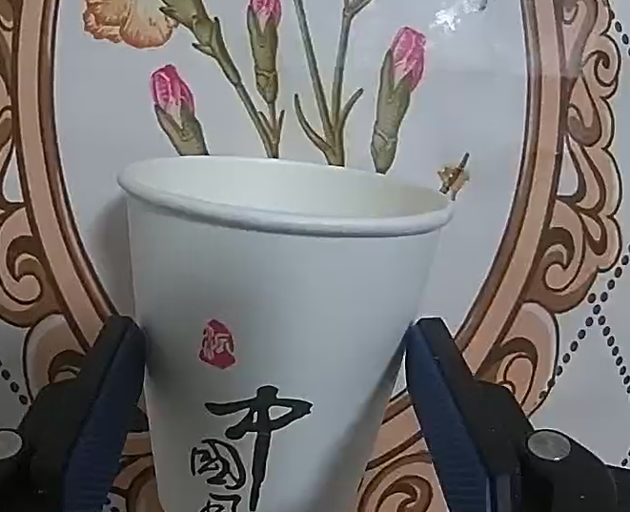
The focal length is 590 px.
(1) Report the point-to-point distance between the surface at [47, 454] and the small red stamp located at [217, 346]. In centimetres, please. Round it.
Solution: 4 centimeters
